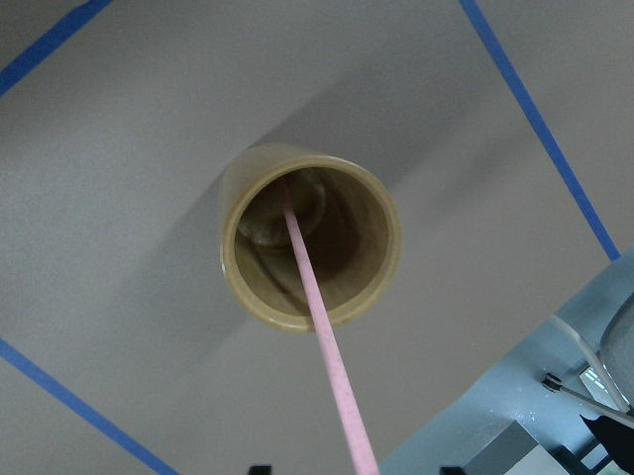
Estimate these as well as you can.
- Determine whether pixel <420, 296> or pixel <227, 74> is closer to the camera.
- Pixel <227, 74>
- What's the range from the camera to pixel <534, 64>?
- 34.2 cm
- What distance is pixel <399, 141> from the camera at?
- 33.4 cm
